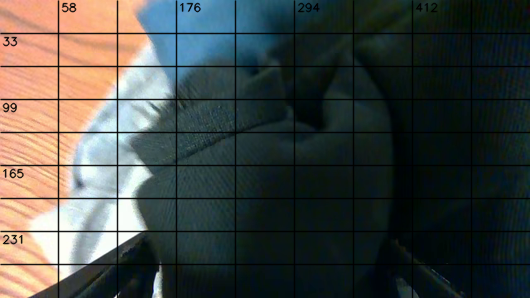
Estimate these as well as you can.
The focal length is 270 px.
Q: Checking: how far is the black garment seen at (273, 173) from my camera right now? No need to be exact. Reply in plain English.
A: Along the camera's viewing axis, the black garment seen at (273, 173) is 7 centimeters out.
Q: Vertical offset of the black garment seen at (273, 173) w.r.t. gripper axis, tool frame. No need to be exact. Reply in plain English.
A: The end-effector-frame vertical offset from the gripper line to the black garment seen at (273, 173) comes out to 4 centimeters up.
